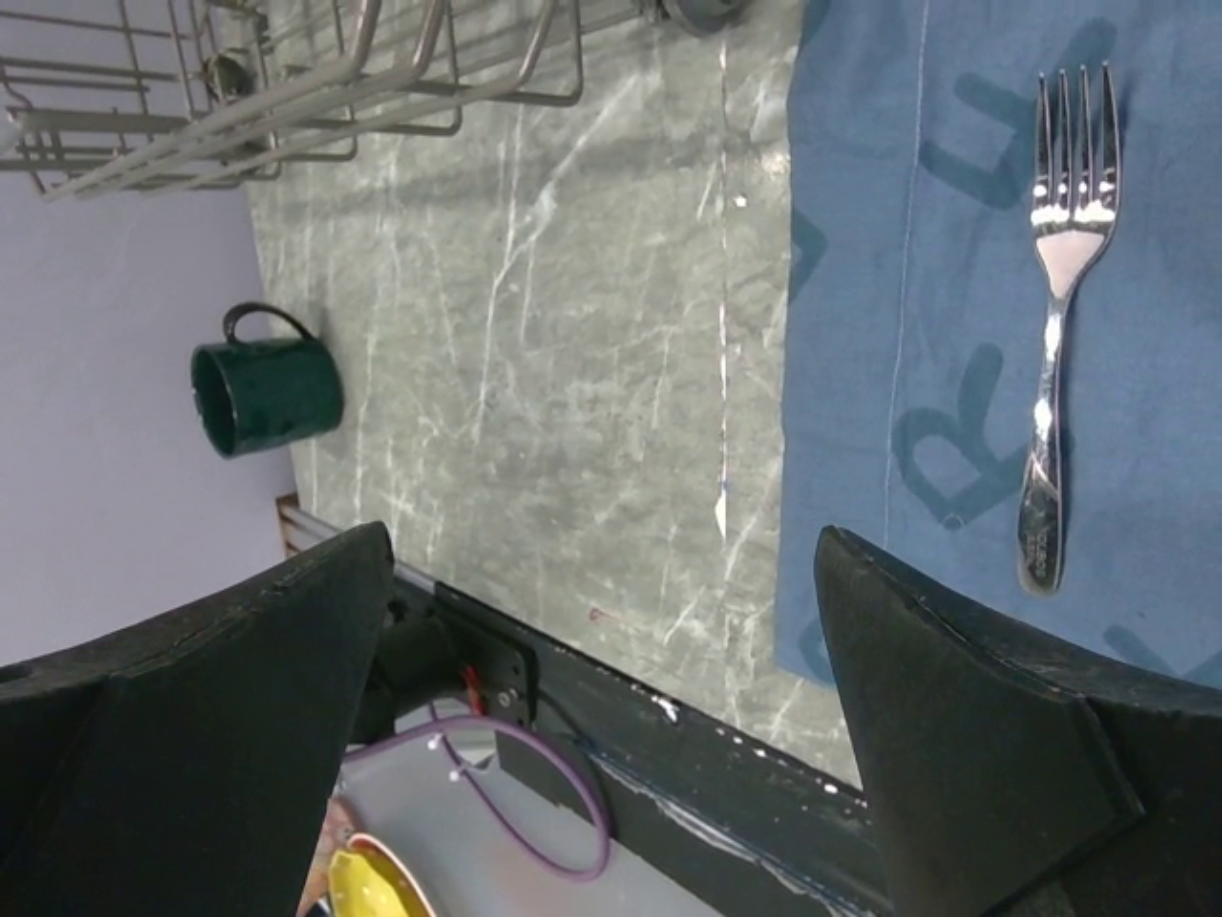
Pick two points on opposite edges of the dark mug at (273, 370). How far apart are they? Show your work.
Real size ≈ 10.6 cm
Edge pixels: (196, 393), (330, 355)
Apparent size = √((330 − 196)² + (393 − 355)²) = 139 px
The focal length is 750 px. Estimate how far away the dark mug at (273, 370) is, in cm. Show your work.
Depth = focal length × real size / apparent size = 750 × 10.6 / 139 = 57.2 cm
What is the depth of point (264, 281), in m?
0.659
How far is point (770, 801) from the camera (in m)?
0.374
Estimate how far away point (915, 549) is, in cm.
28.5
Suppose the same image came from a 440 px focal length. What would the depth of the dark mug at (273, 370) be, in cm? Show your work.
Depth = focal length × real size / apparent size = 440 × 10.6 / 139 = 33.6 cm
